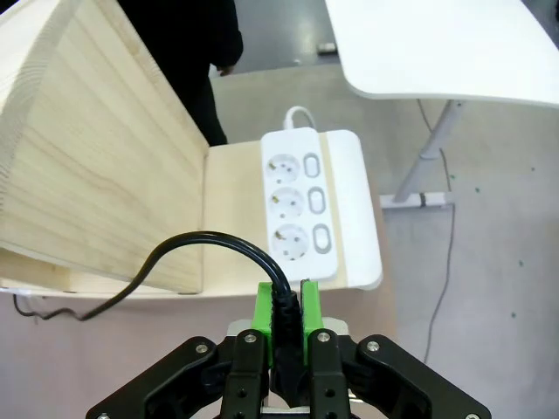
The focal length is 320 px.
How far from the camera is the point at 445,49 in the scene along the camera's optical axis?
507mm

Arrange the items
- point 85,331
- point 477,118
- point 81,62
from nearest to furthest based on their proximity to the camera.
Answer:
point 81,62 → point 85,331 → point 477,118

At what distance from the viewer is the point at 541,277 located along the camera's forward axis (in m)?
1.13

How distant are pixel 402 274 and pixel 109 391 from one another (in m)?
1.16

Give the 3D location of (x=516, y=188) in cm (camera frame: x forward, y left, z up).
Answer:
(128.0, -119.7, 13.7)

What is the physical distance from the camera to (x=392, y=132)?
1441 mm

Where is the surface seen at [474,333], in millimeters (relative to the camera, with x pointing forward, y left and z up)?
(1114, -838, -508)

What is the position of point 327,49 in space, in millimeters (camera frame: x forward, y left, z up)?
(1646, -272, 968)

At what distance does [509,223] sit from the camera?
4.048 feet

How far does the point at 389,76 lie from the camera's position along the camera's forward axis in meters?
0.49

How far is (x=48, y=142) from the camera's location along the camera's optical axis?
0.14 meters

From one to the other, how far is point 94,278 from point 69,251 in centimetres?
25.1

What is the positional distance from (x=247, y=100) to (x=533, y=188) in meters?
1.60

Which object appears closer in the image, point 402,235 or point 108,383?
point 108,383

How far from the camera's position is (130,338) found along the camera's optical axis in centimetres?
39.7

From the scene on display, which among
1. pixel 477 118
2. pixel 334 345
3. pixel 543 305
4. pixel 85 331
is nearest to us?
pixel 334 345

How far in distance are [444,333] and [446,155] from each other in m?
0.83

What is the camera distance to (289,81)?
161.4 cm

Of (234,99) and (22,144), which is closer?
(22,144)

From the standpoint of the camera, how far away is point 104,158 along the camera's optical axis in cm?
19.1

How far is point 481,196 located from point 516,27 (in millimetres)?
936

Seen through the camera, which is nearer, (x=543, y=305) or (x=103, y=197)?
(x=103, y=197)

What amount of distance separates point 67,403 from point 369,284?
51.4 cm
